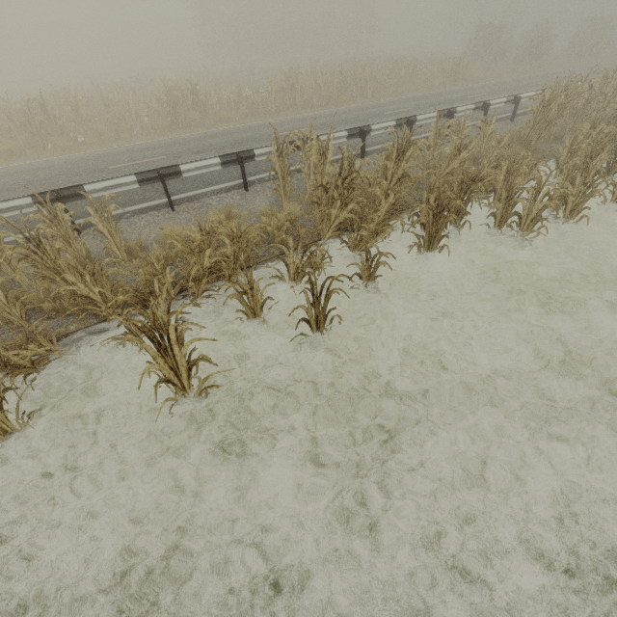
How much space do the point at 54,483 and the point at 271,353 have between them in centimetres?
308

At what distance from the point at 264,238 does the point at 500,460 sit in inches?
210

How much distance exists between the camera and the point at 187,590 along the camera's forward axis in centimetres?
290

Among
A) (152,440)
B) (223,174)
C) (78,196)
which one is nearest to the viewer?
(152,440)

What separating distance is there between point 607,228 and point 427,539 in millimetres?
8659

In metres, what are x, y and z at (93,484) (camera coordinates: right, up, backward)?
(-2.52, -2.07, -3.63)

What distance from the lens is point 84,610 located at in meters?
2.81

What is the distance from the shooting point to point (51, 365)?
4598 millimetres

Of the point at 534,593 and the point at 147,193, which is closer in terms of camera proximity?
the point at 534,593

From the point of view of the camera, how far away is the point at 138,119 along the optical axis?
1579cm

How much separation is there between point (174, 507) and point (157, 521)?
0.19m

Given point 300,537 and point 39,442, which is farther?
point 39,442

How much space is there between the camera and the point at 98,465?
3799 millimetres

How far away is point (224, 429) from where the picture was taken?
13.4 feet

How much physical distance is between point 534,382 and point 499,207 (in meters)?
3.80

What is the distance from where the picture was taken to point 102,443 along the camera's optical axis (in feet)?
13.1

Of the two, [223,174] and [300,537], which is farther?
[223,174]

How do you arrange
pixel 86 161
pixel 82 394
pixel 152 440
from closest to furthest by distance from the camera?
pixel 152 440 < pixel 82 394 < pixel 86 161

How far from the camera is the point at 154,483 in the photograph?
362cm

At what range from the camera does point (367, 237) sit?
5.67 metres
